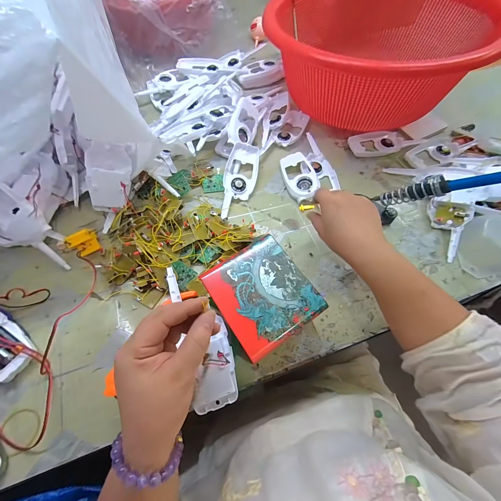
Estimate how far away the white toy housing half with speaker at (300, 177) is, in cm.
47.2
